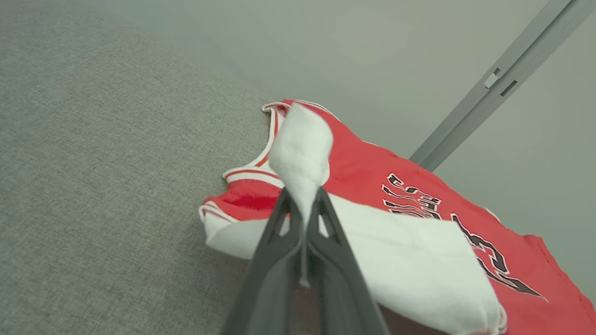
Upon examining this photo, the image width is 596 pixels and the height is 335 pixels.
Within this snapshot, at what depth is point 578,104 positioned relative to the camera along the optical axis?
596mm

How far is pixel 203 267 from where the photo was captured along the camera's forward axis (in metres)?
0.17

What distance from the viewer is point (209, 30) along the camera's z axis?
1.973ft

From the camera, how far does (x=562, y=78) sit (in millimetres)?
577

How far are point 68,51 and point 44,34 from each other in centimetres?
2.9

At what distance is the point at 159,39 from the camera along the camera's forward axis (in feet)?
1.14

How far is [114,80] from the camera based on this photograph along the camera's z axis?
24.8cm

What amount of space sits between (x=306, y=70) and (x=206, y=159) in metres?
0.44

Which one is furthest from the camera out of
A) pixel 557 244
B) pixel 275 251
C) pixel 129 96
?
pixel 557 244

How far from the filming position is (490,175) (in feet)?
2.29

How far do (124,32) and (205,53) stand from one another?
0.31 meters

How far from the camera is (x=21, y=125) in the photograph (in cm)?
17.9

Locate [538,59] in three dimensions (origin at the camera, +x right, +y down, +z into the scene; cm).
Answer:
(41.7, -18.8, 56.5)

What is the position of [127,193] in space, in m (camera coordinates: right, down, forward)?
(-0.094, 0.015, 0.178)

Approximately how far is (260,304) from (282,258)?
0.01 m

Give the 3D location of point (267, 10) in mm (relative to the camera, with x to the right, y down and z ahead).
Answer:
(-53, -274, 571)

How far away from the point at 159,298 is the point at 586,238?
963mm

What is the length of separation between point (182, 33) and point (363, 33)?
332 mm

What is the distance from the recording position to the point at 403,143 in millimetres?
676

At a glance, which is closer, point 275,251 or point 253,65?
point 275,251

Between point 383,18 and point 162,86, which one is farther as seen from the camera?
point 383,18

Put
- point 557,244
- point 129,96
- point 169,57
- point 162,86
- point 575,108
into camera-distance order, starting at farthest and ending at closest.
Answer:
point 557,244 > point 575,108 > point 169,57 > point 162,86 > point 129,96

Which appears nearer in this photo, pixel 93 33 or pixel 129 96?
pixel 129 96
